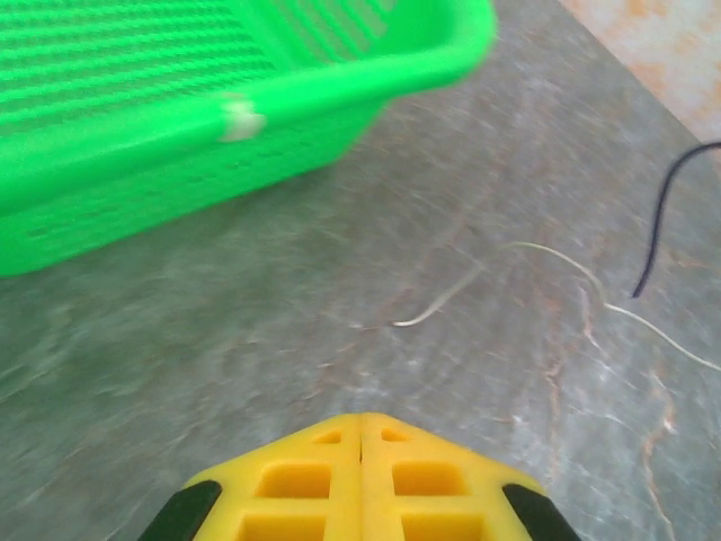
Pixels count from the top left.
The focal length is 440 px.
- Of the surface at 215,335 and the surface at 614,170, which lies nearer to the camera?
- The surface at 215,335.
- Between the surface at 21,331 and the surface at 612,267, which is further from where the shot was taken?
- The surface at 612,267.
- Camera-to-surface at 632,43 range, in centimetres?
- 53.2 centimetres.
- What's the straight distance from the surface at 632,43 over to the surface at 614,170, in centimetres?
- 28.9 centimetres.
